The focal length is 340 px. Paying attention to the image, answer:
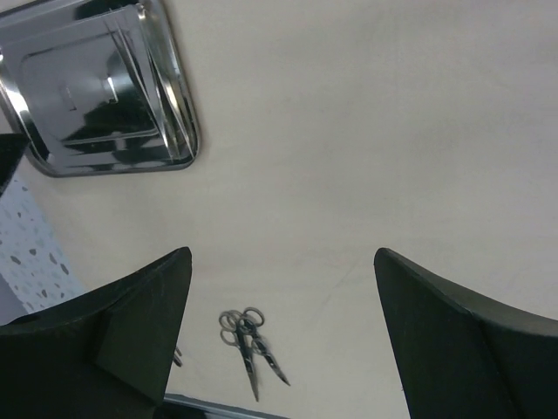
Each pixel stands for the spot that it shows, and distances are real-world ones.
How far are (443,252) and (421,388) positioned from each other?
212mm

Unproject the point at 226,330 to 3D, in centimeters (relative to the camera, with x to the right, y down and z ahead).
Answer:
(-7.7, 14.9, 44.3)

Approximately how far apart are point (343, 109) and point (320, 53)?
44 millimetres

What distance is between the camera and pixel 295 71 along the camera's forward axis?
263 millimetres

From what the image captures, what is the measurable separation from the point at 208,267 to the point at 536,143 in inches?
12.88

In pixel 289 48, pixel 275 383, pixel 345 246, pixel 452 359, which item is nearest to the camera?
pixel 452 359

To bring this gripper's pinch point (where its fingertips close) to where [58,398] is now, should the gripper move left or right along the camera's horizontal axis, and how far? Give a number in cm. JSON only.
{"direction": "left", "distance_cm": 4.3}

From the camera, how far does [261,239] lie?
0.351 m

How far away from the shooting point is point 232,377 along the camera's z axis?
1.613 feet

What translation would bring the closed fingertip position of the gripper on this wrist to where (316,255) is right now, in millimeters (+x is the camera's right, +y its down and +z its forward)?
(31, 22, 187)

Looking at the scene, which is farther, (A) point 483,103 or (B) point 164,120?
(B) point 164,120

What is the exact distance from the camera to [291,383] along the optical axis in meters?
0.449

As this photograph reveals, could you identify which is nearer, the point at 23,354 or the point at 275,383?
the point at 23,354

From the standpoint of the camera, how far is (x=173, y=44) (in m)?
0.282

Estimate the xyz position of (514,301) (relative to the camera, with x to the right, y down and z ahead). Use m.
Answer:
(0.195, 0.074, 0.289)

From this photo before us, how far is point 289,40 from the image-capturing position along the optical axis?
254 mm

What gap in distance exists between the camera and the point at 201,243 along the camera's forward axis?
1.256ft

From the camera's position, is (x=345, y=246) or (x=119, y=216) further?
(x=119, y=216)

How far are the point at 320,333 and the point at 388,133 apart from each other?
23.7cm

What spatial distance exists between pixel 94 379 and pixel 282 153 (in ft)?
0.802

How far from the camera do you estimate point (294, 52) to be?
0.843 ft

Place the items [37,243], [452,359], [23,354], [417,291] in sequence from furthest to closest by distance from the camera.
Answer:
[37,243] → [417,291] → [452,359] → [23,354]

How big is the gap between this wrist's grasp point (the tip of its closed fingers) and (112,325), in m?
0.079

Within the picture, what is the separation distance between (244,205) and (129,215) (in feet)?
0.519

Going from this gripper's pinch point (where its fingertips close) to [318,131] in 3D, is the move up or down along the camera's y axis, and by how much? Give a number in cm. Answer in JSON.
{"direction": "up", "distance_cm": 8.6}

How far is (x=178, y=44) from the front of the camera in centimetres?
28.5

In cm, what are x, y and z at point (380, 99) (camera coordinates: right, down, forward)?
(7.0, -8.5, 25.2)
